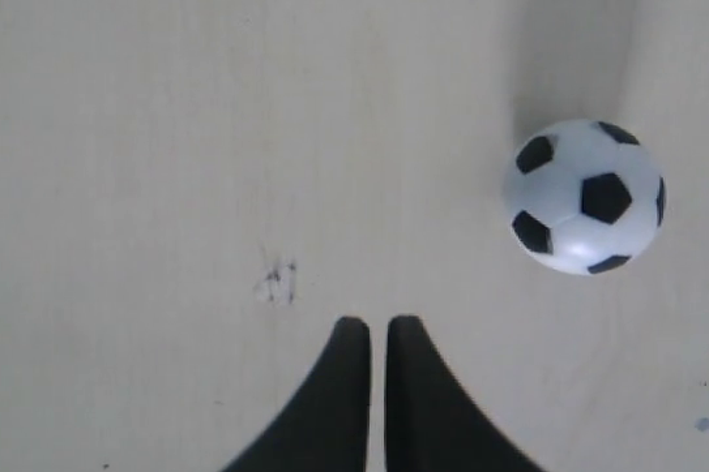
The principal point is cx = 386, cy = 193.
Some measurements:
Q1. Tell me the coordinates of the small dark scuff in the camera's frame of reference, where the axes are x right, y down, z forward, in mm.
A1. (-28, 23, 169)

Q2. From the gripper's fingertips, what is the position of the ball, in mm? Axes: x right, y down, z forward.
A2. (42, -31, 13)

